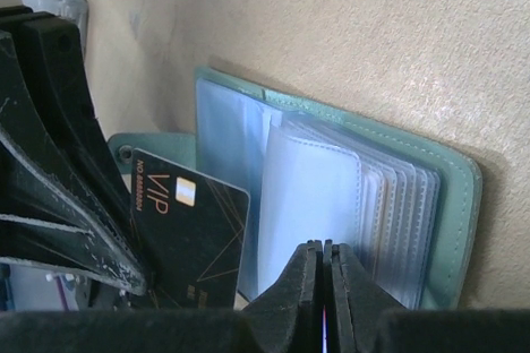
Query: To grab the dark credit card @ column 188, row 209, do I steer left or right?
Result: left
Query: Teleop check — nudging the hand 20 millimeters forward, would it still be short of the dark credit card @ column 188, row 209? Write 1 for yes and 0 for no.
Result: 1
